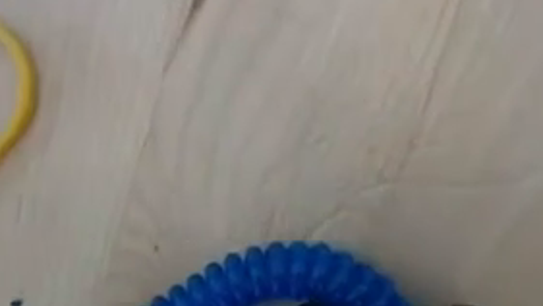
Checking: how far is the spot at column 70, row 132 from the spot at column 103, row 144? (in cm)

I'd say 0.6 centimeters.

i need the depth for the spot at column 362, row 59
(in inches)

Roughly 4.2 inches from the viewpoint.

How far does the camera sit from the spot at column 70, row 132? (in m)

The camera is 0.115 meters from the spot at column 70, row 132.

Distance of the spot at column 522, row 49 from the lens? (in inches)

Somewhere near 4.0 inches.

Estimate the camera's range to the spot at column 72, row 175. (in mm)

Around 115 millimeters.

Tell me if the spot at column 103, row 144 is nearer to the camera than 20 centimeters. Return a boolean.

true

